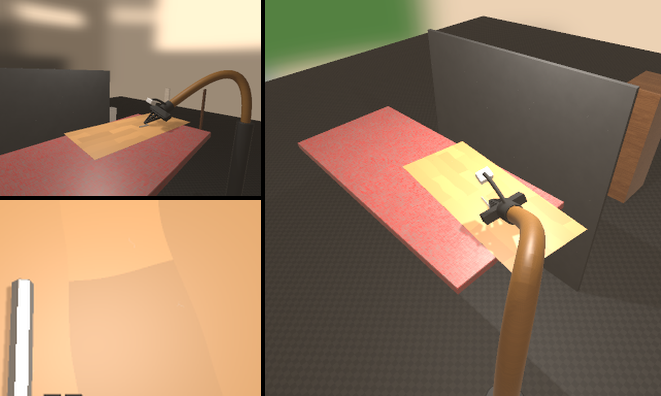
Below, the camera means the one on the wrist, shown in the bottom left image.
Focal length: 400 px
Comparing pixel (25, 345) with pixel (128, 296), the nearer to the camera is pixel (25, 345).
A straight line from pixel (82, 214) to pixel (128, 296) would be 1.5 inches long.
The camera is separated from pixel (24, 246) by 5.7 inches.
